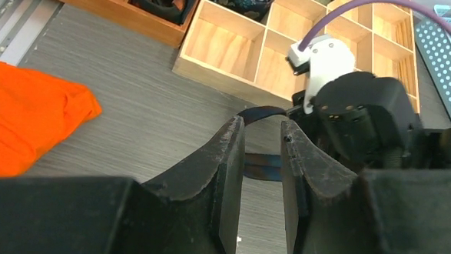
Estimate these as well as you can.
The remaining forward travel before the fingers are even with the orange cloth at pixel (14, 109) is 0.117 meters.
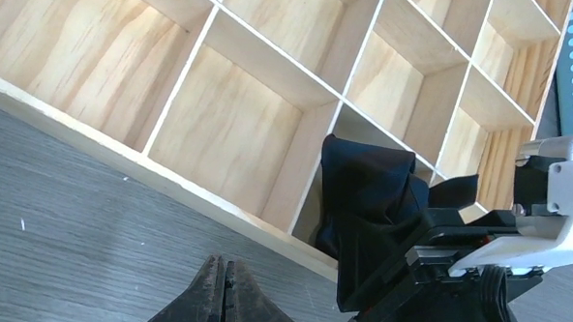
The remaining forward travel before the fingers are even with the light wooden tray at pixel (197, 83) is 0.184 meters.
